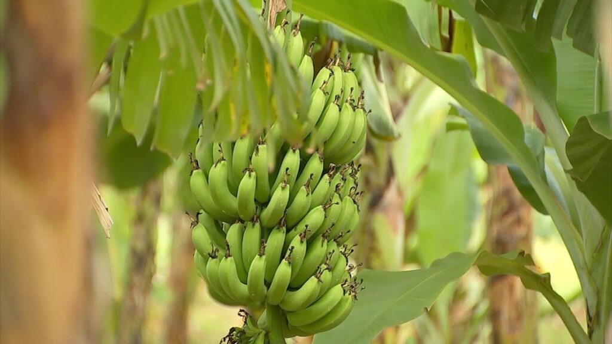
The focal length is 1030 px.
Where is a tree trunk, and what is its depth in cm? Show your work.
Pixel: (505, 240)
Edge pixels: (504, 166), (514, 342)
Span in pixels = √((514 − 504)² + (342 − 166)²) = 176 px
Actual span ≈ 78.3 cm
Depth = focal length × actual span / span in pixels = 1030 × 78.3 / 176 = 458.2 cm
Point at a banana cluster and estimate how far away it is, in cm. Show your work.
Pixel: (285, 208)
Edge pixels: (256, 340), (298, 22)
Span in pixels = √((298 − 256)² + (340 − 22)²) = 321 px
Actual span ≈ 78.9 cm
Depth = focal length × actual span / span in pixels = 1030 × 78.9 / 321 = 253.2 cm
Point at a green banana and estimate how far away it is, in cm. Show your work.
Pixel: (274, 250)
Edge pixels: (268, 282), (281, 220)
Span in pixels = √((281 − 268)² + (282 − 220)²) = 63 px
Actual span ≈ 15.4 cm
Depth = focal length × actual span / span in pixels = 1030 × 15.4 / 63 = 251.8 cm
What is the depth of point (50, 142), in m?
1.446
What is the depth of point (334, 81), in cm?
260.2
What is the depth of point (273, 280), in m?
2.467
